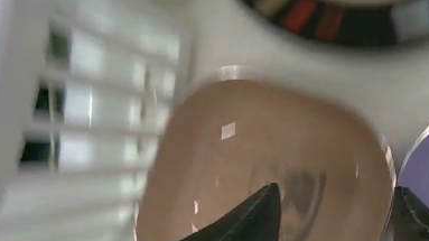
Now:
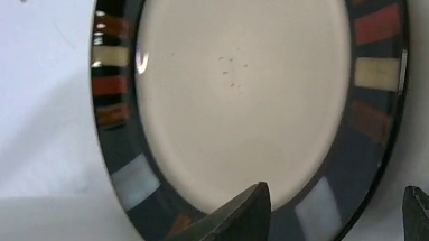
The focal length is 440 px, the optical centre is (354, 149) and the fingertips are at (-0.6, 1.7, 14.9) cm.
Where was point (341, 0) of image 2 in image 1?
out of view
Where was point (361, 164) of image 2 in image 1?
out of view
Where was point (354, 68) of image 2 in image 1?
out of view
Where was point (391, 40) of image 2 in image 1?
out of view
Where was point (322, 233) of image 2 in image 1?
[414, 31]
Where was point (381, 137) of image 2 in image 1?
out of view
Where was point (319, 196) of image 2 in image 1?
[422, 9]
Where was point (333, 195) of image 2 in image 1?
out of view
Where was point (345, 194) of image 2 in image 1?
out of view
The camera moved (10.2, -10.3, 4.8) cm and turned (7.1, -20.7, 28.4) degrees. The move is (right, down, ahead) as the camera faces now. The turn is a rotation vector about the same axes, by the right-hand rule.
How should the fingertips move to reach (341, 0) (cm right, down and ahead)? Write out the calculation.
In image 1: out of view, so can't triangulate
Depth by eye: about 18.7 cm
Right of the camera = (x - centre x) * depth / focal length = (341 - 354) * 18.7 / 440 = -0.6 cm
Down from the camera = (y - centre y) * depth / focal length = (0 - 149) * 18.7 / 440 = -6.3 cm
Offset = (right, down, depth) - fingertips = (-0.6, -6.3, 18.7) - (-0.6, 1.7, 14.9) = (0.0, -8.0, 3.8) cm
Is that point where the fingertips would close? no
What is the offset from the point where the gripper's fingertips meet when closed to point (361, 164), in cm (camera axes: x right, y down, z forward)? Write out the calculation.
In image 1: out of view, so can't triangulate
Depth by eye: about 17.3 cm
Right of the camera = (x - centre x) * depth / focal length = (361 - 354) * 17.3 / 440 = 0.3 cm
Down from the camera = (y - centre y) * depth / focal length = (164 - 149) * 17.3 / 440 = 0.6 cm
Offset = (right, down, depth) - fingertips = (0.3, 0.6, 17.3) - (-0.6, 1.7, 14.9) = (0.9, -1.1, 2.4) cm
Is that point where the fingertips would close? no
